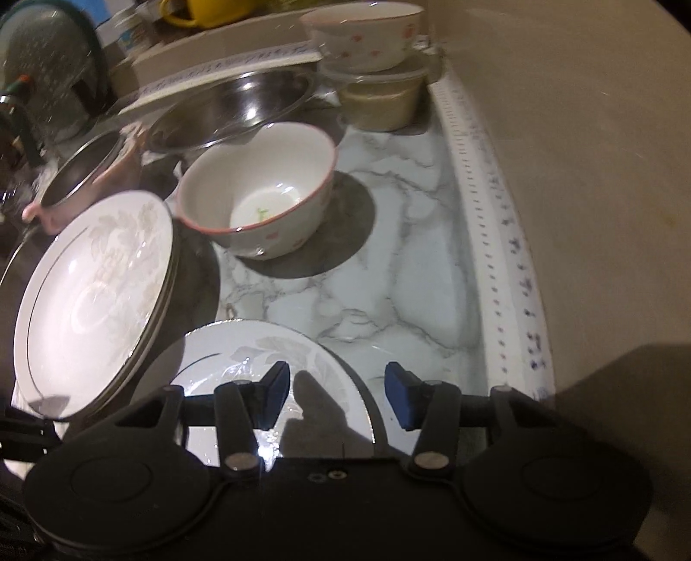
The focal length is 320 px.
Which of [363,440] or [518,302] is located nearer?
[518,302]

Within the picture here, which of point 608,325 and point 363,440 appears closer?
point 608,325

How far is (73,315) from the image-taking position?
222 millimetres

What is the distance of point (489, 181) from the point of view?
16.8 centimetres

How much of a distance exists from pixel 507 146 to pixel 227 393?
17.2cm

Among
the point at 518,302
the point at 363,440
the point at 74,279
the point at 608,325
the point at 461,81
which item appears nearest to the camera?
the point at 608,325

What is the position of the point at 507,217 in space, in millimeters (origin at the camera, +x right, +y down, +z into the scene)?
(89, -40, 150)

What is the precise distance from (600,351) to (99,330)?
0.308 m

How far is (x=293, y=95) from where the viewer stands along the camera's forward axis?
0.978 feet

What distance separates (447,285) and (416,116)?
20.8 cm

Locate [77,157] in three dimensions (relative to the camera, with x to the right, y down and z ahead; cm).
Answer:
(-33.4, -17.4, 28.1)

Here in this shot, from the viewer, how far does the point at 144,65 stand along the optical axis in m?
0.314

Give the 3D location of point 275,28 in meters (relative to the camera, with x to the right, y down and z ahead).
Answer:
(-0.078, -0.327, 0.291)

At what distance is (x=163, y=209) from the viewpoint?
0.218 metres

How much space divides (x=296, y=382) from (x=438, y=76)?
0.299 metres

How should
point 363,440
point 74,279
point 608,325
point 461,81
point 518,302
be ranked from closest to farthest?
1. point 608,325
2. point 518,302
3. point 363,440
4. point 461,81
5. point 74,279

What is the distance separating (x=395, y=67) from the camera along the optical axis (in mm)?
238

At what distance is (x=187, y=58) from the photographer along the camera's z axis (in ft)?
1.042

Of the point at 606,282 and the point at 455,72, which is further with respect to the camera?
the point at 455,72

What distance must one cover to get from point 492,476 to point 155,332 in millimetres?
195

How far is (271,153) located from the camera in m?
0.243

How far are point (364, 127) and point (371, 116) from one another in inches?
0.68

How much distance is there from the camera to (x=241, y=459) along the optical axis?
0.181ft
